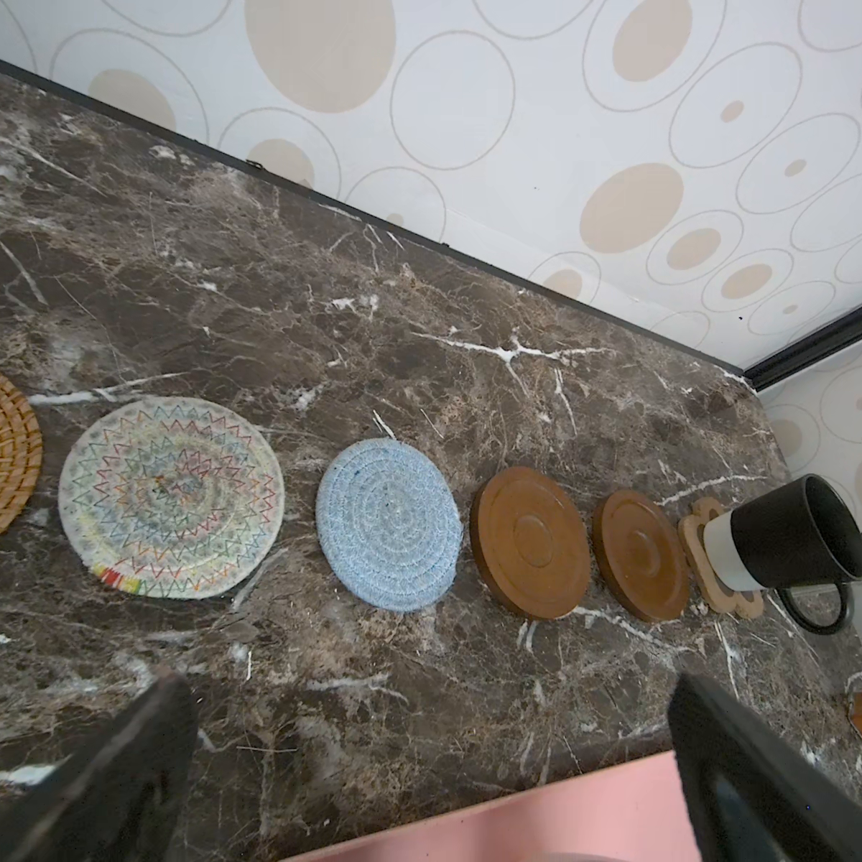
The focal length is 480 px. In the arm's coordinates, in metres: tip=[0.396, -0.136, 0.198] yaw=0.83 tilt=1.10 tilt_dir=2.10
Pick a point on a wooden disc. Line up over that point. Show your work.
Wooden disc: pixel (638, 552)
Spot straight below the gripper: (229, 735)
Gap right in the picture ≈ 0.317 m
Gap up in the picture ≈ 0.132 m
Picture right, in the arm's axes = (cos(yaw), sin(yaw)) = (cos(0.83), sin(0.83)) = (0.675, 0.738)
Picture up, in the arm's axes = (-sin(yaw), cos(yaw)) = (-0.738, 0.675)
Move = gap right × picture right + gap up × picture up = 0.317 × (0.675, 0.738) + 0.132 × (-0.738, 0.675) = (0.117, 0.323) m
Target = tip + move = (0.396, -0.136) + (0.117, 0.323) = (0.513, 0.187) m
Length of the move = √(0.117² + 0.323²) = 0.344 m
Already lined up (within 0.02 m)? 0.344 ≥ 0.02, so no
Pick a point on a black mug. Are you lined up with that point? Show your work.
Black mug: pixel (787, 543)
Spot straight below the gripper: (229, 735)
Gap right in the picture ≈ 0.415 m
Gap up in the picture ≈ 0.133 m
Picture right, in the arm's axes = (cos(yaw), sin(yaw)) = (cos(0.83), sin(0.83)) = (0.675, 0.738)
Picture up, in the arm's axes = (-sin(yaw), cos(yaw)) = (-0.738, 0.675)
Move = gap right × picture right + gap up × picture up = 0.415 × (0.675, 0.738) + 0.133 × (-0.738, 0.675) = (0.182, 0.396) m
Target = tip + move = (0.396, -0.136) + (0.182, 0.396) = (0.578, 0.260) m
Length of the move = √(0.182² + 0.396²) = 0.436 m
Lined up (within 0.02 m)? 0.436 ≥ 0.02, so no
